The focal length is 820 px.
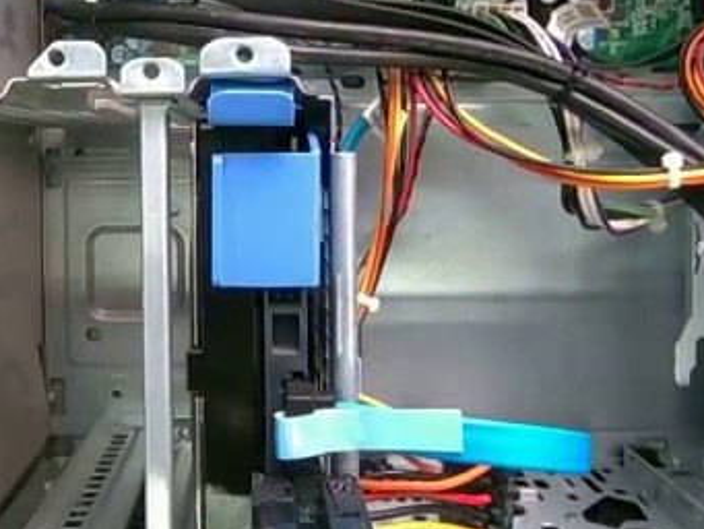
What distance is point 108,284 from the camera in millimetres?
307

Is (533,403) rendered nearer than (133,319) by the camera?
No

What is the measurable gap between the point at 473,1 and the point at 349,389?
170mm

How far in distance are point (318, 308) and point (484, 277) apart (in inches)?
6.58

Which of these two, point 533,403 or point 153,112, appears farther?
point 533,403

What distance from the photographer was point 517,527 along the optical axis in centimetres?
27.4

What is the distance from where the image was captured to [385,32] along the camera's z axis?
0.738 ft

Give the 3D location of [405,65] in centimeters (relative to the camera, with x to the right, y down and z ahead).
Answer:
(1.5, -5.7, 23.1)

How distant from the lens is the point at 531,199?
1.066 ft

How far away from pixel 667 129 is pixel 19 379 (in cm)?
21.3

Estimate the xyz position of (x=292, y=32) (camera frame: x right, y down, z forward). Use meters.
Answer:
(-0.016, -0.064, 0.220)

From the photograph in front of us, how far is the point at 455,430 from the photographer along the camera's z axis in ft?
0.513

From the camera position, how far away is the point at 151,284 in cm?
16.0

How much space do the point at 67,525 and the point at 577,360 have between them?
7.94 inches

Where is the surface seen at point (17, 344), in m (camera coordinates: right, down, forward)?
(-0.111, 0.027, 0.263)

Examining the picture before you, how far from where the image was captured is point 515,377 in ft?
1.087

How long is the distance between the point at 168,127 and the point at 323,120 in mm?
32

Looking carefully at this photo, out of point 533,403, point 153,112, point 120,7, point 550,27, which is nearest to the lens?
point 153,112

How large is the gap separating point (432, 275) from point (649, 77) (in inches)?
4.23

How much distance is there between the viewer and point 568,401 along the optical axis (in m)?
0.335

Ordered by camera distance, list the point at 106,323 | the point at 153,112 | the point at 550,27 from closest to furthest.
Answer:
the point at 153,112, the point at 550,27, the point at 106,323

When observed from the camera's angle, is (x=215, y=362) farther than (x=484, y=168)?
No

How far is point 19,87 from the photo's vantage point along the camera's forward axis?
0.507 feet
